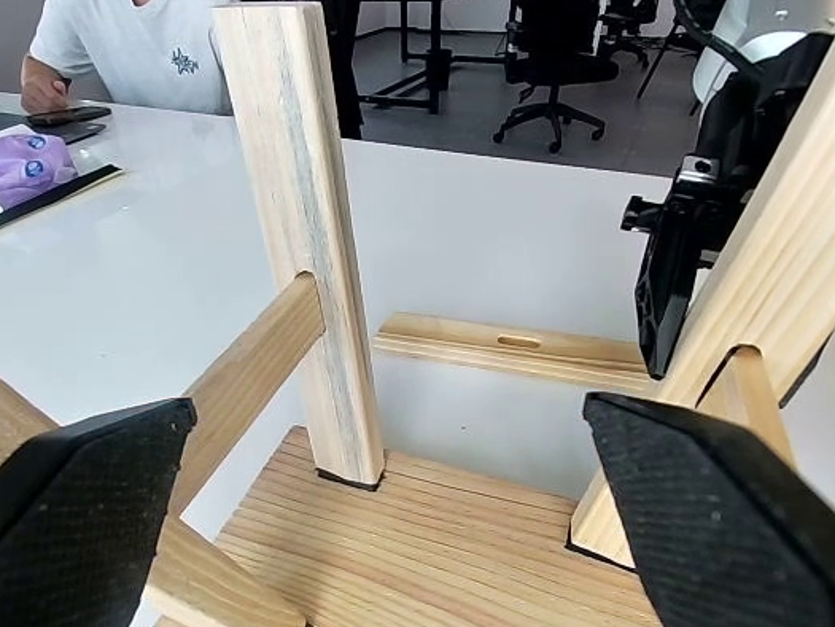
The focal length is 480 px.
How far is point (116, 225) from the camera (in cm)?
58.6
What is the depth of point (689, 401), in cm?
18.6
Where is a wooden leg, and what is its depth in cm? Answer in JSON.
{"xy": [274, 54], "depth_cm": 16.5}
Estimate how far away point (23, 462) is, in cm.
6.4
